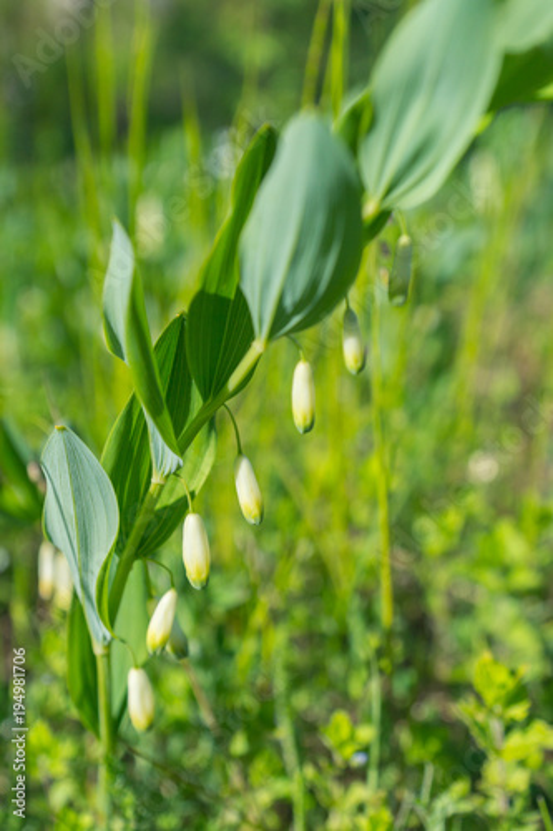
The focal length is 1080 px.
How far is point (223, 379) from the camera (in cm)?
28.5
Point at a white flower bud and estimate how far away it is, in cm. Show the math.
Position in the image: (196, 550)
Edge pixels: (193, 514), (198, 587)
Span in the image = sqrt((198 - 193)^2 + (587 - 514)^2) = 73 px
Physical span ≈ 1.9 cm
Distance from the camera = focal length * physical span / span in the image = 1080 * 1.9 / 73 = 28.1 cm
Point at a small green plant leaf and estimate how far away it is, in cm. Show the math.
Position in the image: (221, 281)
Edge pixels: (205, 398), (261, 128)
Span in the image = sqrt((261 - 205)^2 + (398 - 128)^2) = 276 px
Physical span ≈ 7.1 cm
Distance from the camera = focal length * physical span / span in the image = 1080 * 7.1 / 276 = 27.8 cm
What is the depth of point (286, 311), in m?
0.266
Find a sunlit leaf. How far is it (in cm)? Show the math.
Position in the image: (137, 348)
Edge pixels: (113, 225), (166, 474)
Span in the image = sqrt((166 - 113)^2 + (474 - 225)^2) = 255 px
Physical span ≈ 6.3 cm
Distance from the camera = focal length * physical span / span in the image = 1080 * 6.3 / 255 = 26.7 cm
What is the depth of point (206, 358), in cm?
28.1
